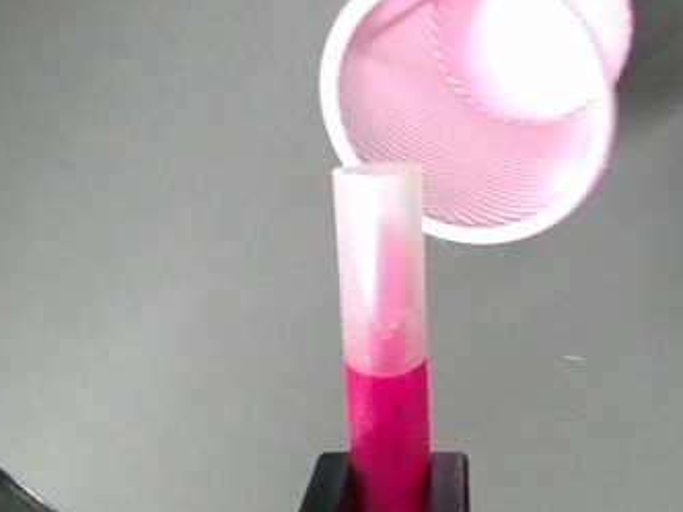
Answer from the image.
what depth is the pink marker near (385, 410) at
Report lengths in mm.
144 mm
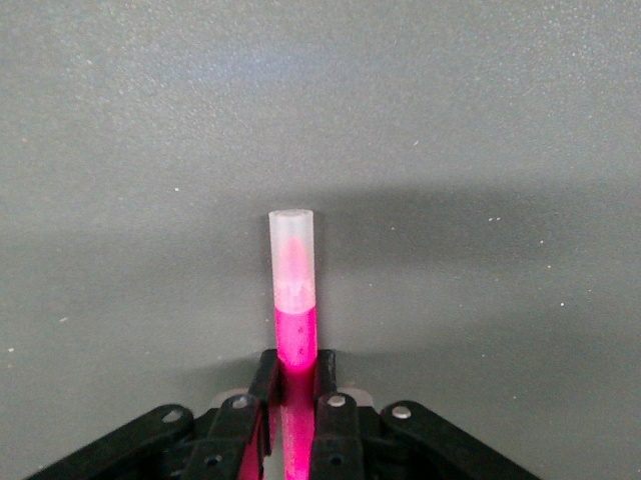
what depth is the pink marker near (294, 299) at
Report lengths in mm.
140 mm
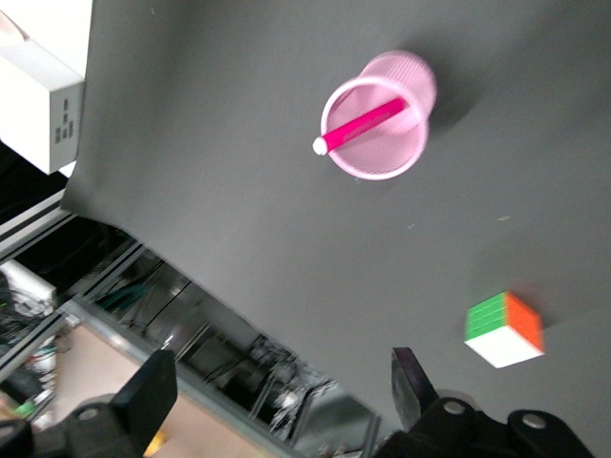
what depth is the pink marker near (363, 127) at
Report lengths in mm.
318 mm
